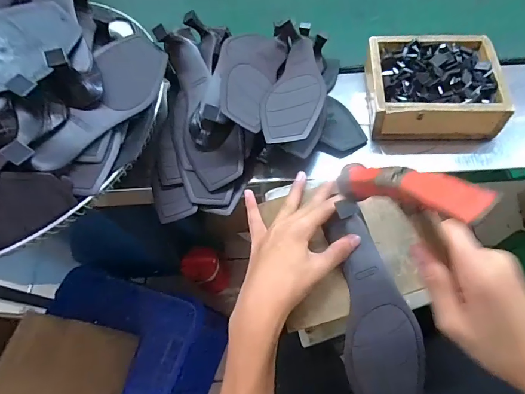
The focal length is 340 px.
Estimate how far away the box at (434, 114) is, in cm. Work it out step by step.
Edge pixels: (366, 94), (510, 94)
True size ≈ 21.1 cm
Size in the image = 510 - 366 = 144 px
Distance = focal length × true size / size in the image = 340 × 21.1 / 144 = 49.8 cm
